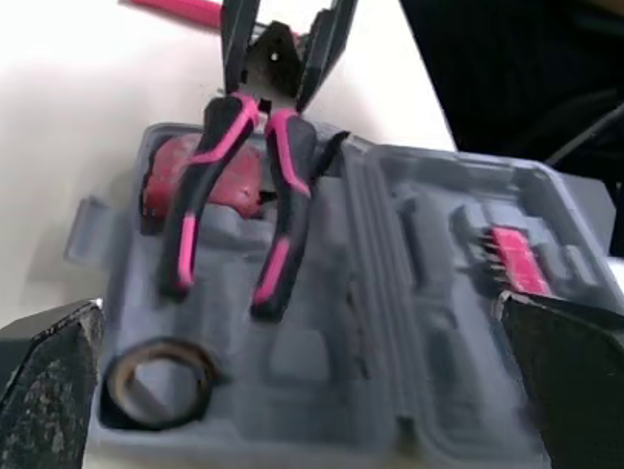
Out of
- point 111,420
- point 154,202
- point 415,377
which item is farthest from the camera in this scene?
point 154,202

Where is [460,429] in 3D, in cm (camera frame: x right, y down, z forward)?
(5.7, 7.5, 23.4)

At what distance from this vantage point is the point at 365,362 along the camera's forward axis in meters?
0.250

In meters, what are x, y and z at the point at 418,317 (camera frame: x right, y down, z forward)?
(0.048, 0.038, 0.279)

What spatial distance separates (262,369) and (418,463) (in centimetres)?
6.9

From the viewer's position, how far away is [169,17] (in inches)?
17.99

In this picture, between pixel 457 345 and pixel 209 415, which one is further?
pixel 457 345

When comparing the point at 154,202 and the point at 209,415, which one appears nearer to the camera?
the point at 209,415

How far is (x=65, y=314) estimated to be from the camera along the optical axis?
8.5 centimetres

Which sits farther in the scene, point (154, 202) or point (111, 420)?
point (154, 202)

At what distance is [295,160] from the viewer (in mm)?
248

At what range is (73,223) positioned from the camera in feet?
0.841

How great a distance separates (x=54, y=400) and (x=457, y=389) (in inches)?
8.17

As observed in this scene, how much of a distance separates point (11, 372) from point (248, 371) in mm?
177

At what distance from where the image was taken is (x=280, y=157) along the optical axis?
0.812 feet

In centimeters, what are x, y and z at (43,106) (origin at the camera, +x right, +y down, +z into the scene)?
(-15.8, -7.6, 34.5)

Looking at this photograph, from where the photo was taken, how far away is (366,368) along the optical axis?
0.813ft

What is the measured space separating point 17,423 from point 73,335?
0.070ft

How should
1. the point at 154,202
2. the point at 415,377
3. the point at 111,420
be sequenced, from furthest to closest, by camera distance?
the point at 154,202, the point at 415,377, the point at 111,420

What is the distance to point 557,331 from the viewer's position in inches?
3.56

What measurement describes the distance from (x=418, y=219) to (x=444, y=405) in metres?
0.109

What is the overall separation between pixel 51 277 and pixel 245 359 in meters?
0.094

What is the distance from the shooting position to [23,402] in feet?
0.212
